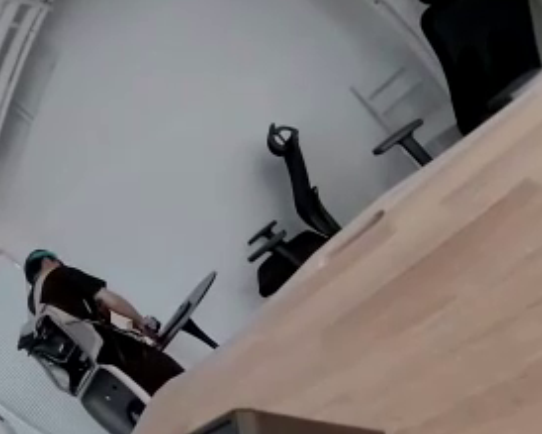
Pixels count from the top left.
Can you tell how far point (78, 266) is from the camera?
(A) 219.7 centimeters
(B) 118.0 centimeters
(A)
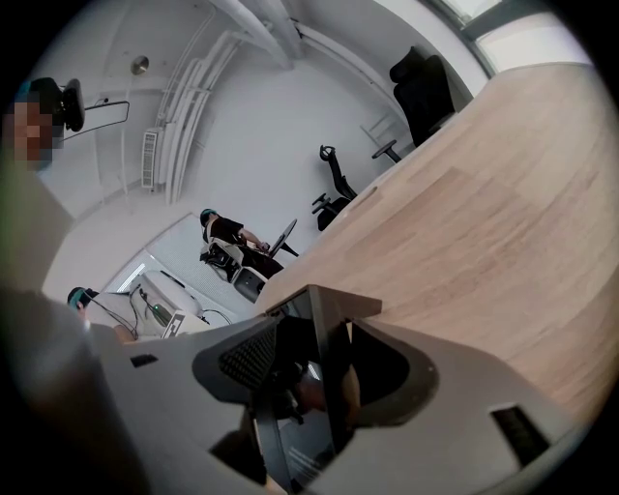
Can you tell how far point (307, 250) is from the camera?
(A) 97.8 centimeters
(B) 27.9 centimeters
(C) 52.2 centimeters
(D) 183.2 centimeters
(C)
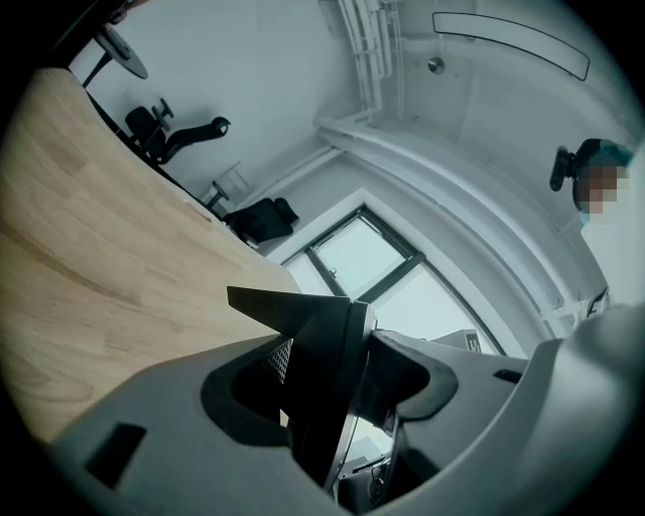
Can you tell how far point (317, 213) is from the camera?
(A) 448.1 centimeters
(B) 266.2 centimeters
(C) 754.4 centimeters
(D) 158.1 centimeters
(D)
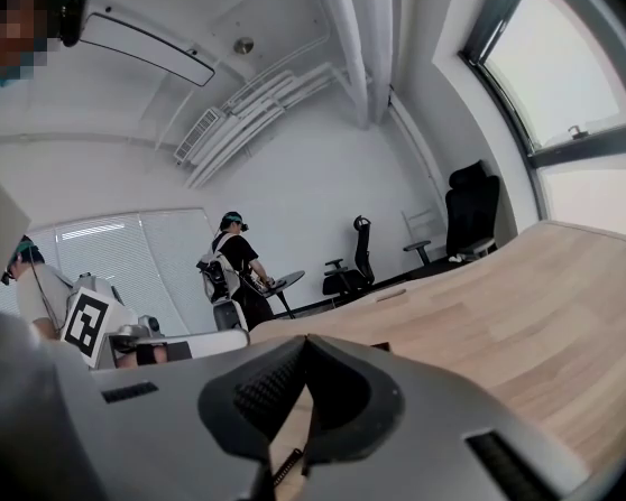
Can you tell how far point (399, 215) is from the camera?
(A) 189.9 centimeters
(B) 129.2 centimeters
(A)
